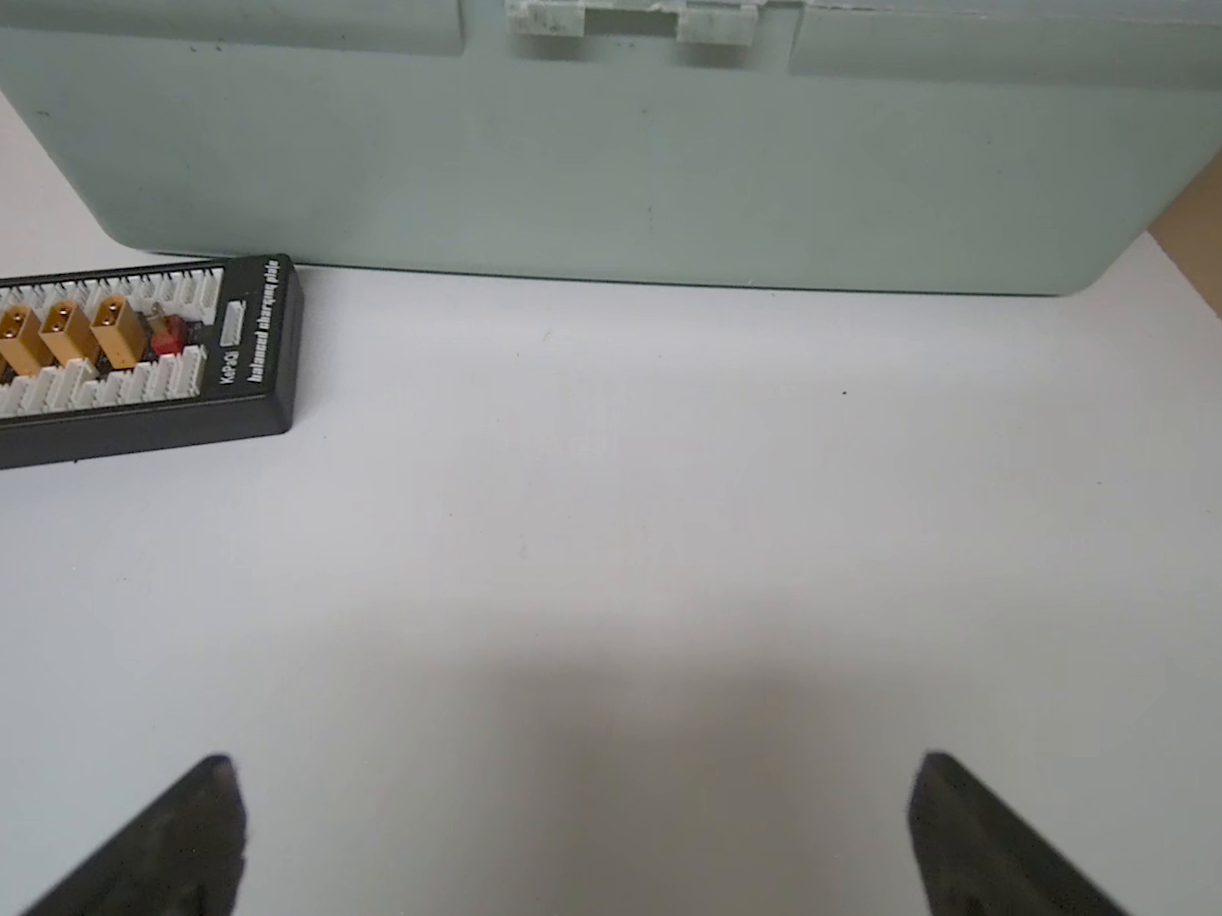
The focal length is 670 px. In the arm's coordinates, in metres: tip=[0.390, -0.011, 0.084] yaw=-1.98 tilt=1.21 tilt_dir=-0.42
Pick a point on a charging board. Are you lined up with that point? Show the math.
Charging board: at (44, 380)
Where the gripper would land, going straight down: (572, 909)
Gap right in the picture ≈ -0.164 m
Gap up in the picture ≈ 0.120 m
Picture right, in the arm's axes = (cos(yaw), sin(yaw)) = (cos(-1.98), sin(-1.98)) = (-0.398, -0.917)
Picture up, in the arm's axes = (-sin(yaw), cos(yaw)) = (0.917, -0.398)
Move = gap right · picture right + gap up · picture up = -0.164 · (-0.398, -0.917) + 0.120 · (0.917, -0.398) = (0.175, 0.103) m
Goal = tip + move = (0.390, -0.011) + (0.175, 0.103) = (0.565, 0.092) m
Length of the move = √(0.175² + 0.103²) = 0.203 m
Lined up (within 0.02 m)? 0.203 ≥ 0.02, so no
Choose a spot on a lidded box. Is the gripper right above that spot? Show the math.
Lidded box: at (634, 140)
Where the gripper would land, going straight down: (572, 909)
Gap right in the picture ≈ 0.015 m
Gap up in the picture ≈ 0.170 m
Picture right, in the arm's axes = (cos(yaw), sin(yaw)) = (cos(-1.98), sin(-1.98)) = (-0.398, -0.917)
Picture up, in the arm's axes = (-sin(yaw), cos(yaw)) = (0.917, -0.398)
Move = gap right · picture right + gap up · picture up = 0.015 · (-0.398, -0.917) + 0.170 · (0.917, -0.398) = (0.150, -0.081) m
Goal = tip + move = (0.390, -0.011) + (0.150, -0.081) = (0.540, -0.092) m
Length of the move = √(0.150² + (-0.081)²) = 0.170 m
Lined up (within 0.02 m)? 0.170 ≥ 0.02, so no
